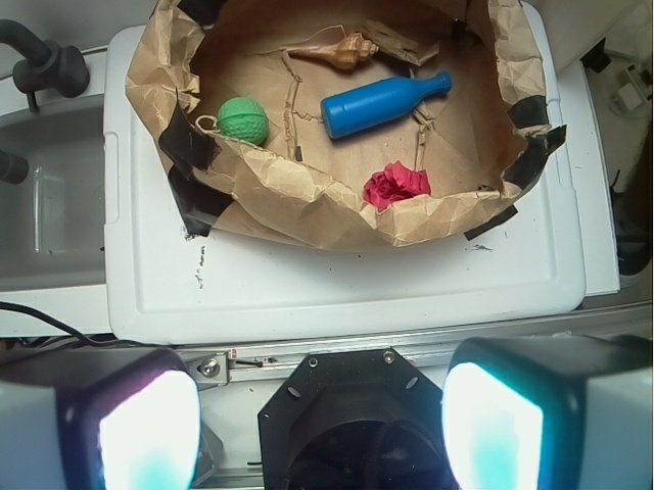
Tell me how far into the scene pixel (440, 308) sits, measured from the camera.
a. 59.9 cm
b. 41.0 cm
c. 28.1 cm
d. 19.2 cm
c. 28.1 cm
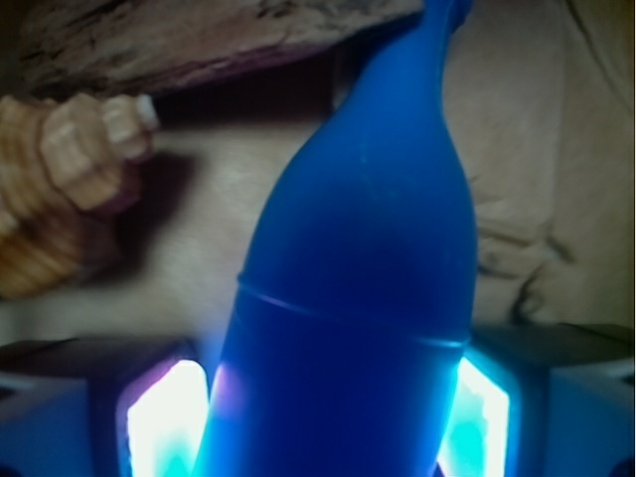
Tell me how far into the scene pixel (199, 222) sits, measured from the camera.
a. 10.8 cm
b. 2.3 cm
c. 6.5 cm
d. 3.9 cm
c. 6.5 cm
